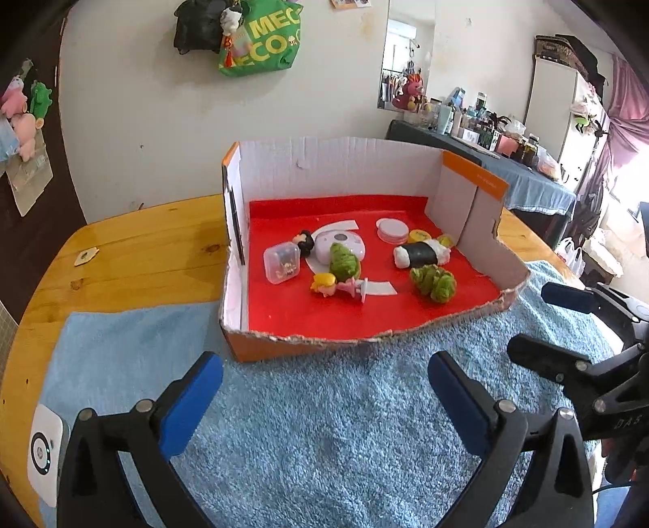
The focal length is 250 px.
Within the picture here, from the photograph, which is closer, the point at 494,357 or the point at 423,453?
the point at 423,453

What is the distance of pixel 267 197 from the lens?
0.955 feet

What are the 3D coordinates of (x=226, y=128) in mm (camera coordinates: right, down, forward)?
(-469, -730, 959)

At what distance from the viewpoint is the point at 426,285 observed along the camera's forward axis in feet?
0.709

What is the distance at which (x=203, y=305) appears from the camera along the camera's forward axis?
207 mm

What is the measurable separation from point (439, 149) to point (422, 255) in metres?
0.172

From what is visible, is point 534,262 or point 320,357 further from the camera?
point 534,262

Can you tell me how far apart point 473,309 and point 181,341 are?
22.7 cm

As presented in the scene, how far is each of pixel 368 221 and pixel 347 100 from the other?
107.7 cm

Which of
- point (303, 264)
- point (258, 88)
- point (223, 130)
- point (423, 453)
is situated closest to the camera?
point (423, 453)

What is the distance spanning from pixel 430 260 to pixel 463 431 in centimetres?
20.7

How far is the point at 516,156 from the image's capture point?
3.292 ft

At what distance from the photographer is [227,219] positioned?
18.7 centimetres

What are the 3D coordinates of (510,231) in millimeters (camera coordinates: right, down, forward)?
(356, -96, 376)

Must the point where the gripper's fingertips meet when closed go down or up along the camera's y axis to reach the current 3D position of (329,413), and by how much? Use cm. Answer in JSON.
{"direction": "down", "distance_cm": 5.2}

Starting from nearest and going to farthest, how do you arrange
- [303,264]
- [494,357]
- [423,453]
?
[423,453] < [494,357] < [303,264]

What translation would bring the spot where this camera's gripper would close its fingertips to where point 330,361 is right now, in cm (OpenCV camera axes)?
(0.4, 2.4, 4.7)

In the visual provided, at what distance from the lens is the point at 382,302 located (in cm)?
21.8

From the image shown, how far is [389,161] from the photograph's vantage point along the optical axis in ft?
0.969

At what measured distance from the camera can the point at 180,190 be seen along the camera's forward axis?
108.8 cm

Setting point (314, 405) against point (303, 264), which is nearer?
point (314, 405)

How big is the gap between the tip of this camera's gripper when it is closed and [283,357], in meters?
0.060

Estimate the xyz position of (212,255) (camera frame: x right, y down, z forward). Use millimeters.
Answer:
(-131, -31, 268)

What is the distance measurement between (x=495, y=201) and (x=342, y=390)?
253mm

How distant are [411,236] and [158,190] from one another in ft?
4.319

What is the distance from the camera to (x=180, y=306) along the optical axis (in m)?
0.203

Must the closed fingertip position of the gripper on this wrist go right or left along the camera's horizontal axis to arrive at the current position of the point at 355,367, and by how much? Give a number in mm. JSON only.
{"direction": "right", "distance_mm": 22}
